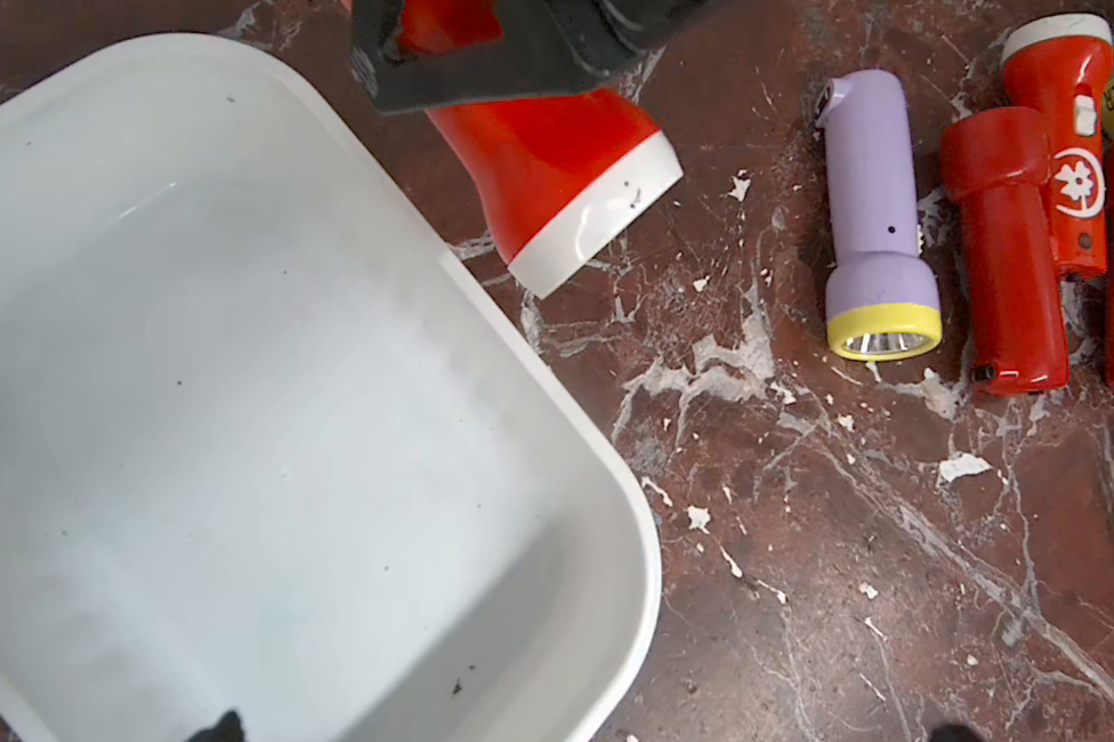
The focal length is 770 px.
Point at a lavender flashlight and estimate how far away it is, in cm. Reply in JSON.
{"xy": [880, 292], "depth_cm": 31.7}
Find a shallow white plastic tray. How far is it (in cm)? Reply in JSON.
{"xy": [158, 397], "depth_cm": 27.6}
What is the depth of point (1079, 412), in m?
0.378
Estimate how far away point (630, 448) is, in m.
0.318
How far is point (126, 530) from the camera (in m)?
0.266
